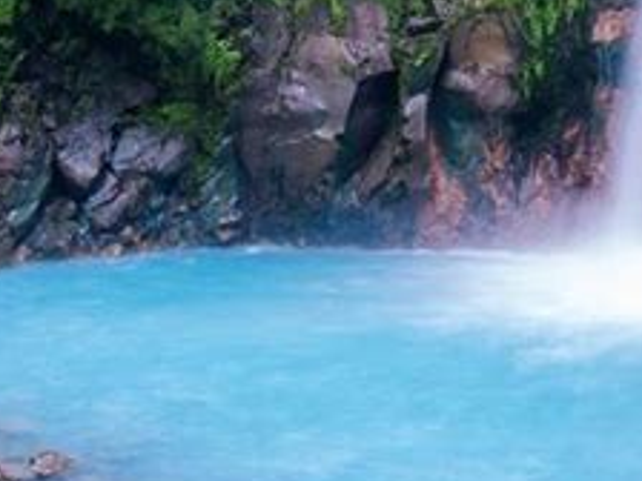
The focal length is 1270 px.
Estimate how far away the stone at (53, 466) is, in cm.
687.3
